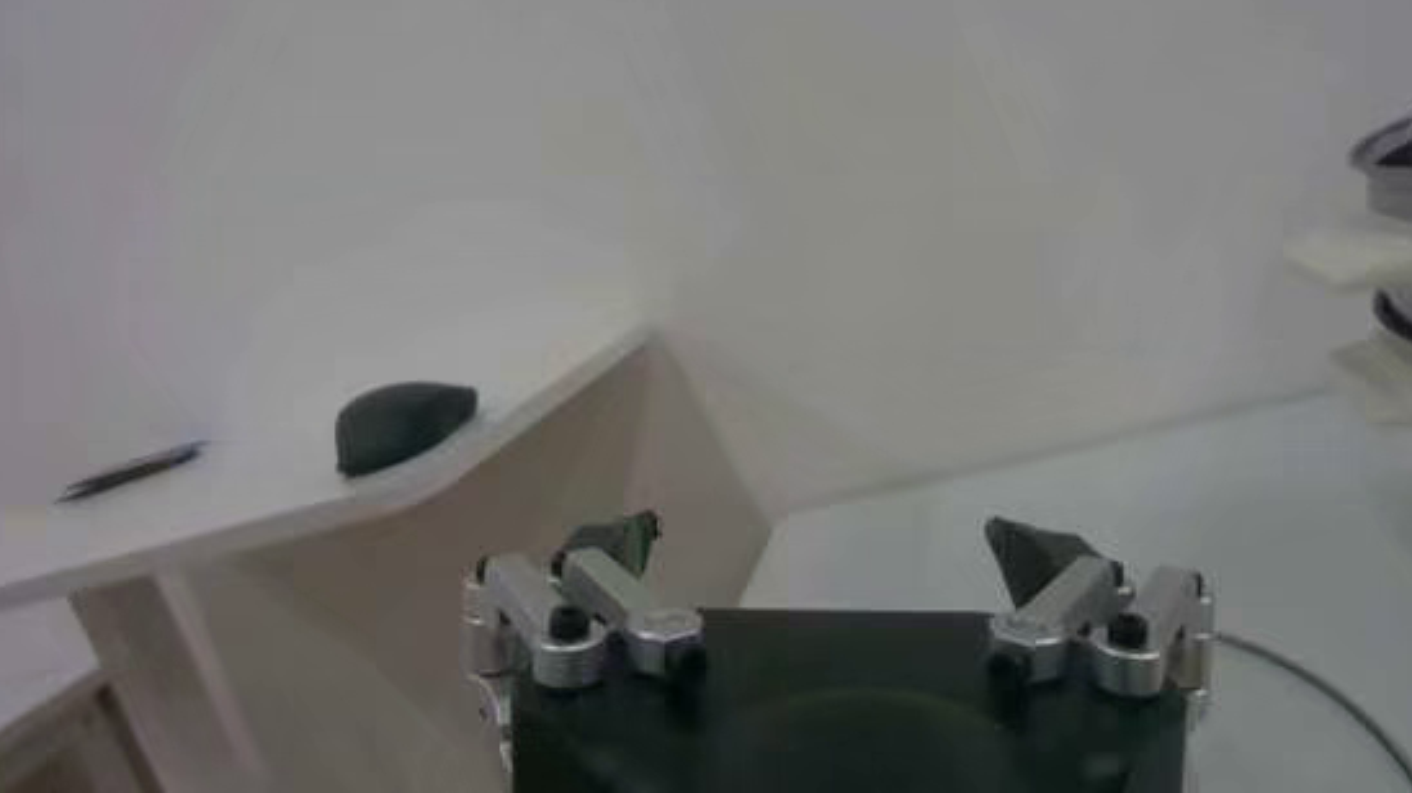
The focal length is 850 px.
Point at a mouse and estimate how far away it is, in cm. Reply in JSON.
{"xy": [395, 423], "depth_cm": 48.3}
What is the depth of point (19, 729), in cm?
92.8
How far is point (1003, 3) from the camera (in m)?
0.625
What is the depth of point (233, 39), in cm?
74.5
